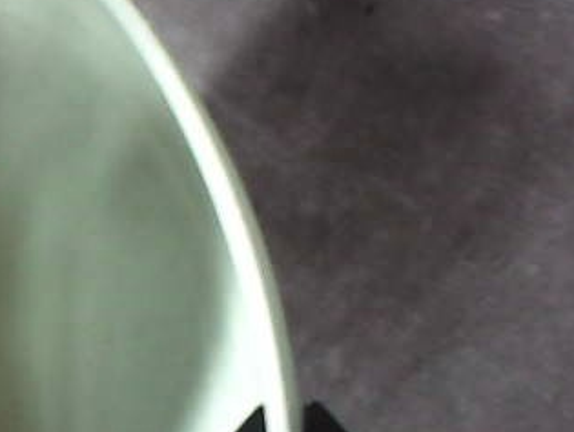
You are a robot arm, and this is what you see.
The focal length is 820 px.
What's the range from the camera to the spot at pixel (203, 411)?
A: 12.8 cm
B: 6.6 cm
C: 3.4 cm
D: 1.8 cm
Answer:
A
The spot at pixel (443, 73) further away than the spot at pixel (206, 239)?
A: No
B: Yes
Answer:
B
Find the depth of the spot at pixel (325, 254).
A: 17.6 cm
B: 12.5 cm
C: 24.9 cm
Answer:
C
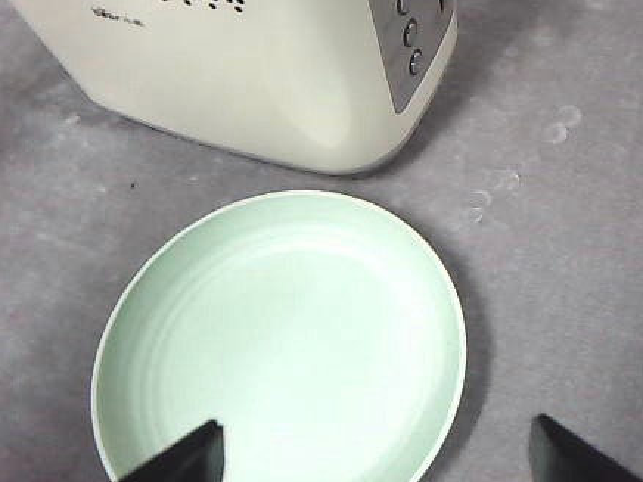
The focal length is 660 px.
What's the range from the camera to the plate @ (283, 372)?
A: 35.9 cm
B: 274.3 cm
C: 70.7 cm
D: 139.3 cm
Answer:
A
The spot at pixel (493, 308) further away than the spot at pixel (37, 96)?
A: No
B: Yes
Answer:
A
Find the depth of the spot at pixel (423, 311).
A: 34.9 cm
B: 57.5 cm
Answer:
A
